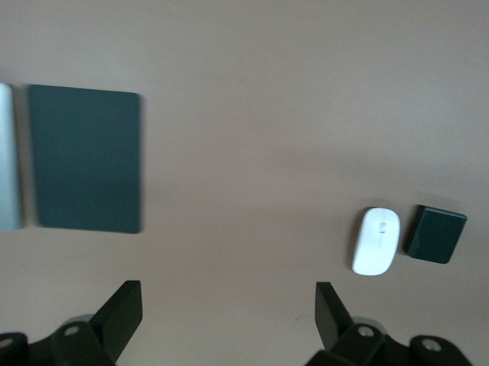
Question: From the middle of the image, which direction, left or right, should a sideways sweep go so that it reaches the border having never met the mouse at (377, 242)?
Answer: Left.

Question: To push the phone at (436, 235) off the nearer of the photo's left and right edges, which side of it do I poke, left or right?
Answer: Left.

